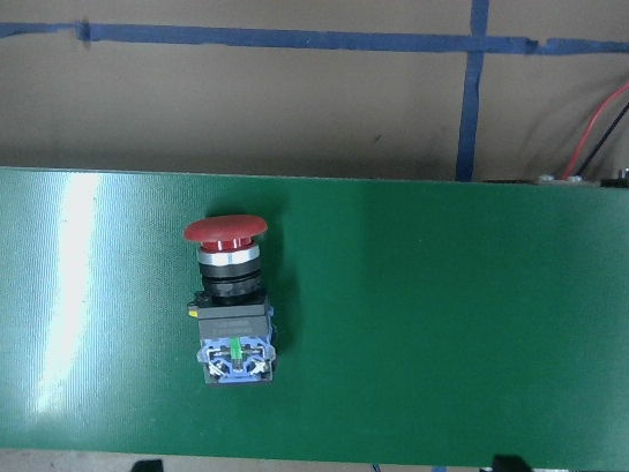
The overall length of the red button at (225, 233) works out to 0.035m.
